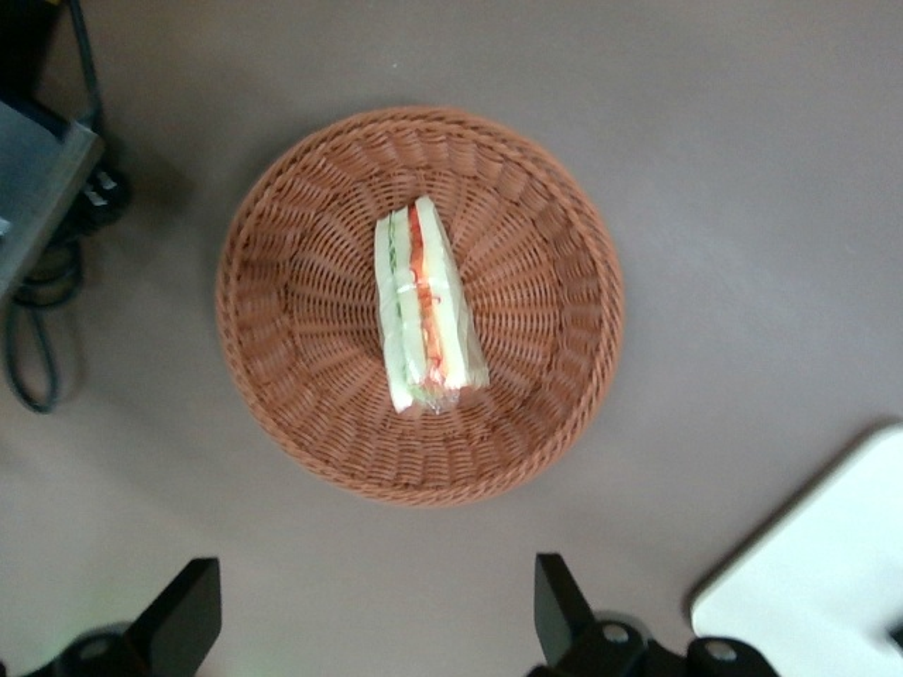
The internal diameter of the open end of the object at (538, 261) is 276 millimeters.
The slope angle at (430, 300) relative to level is 41°.
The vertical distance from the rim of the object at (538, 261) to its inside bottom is 41 millimeters.
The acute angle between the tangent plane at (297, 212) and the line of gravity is 32°.
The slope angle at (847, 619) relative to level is 1°.
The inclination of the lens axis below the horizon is 74°.
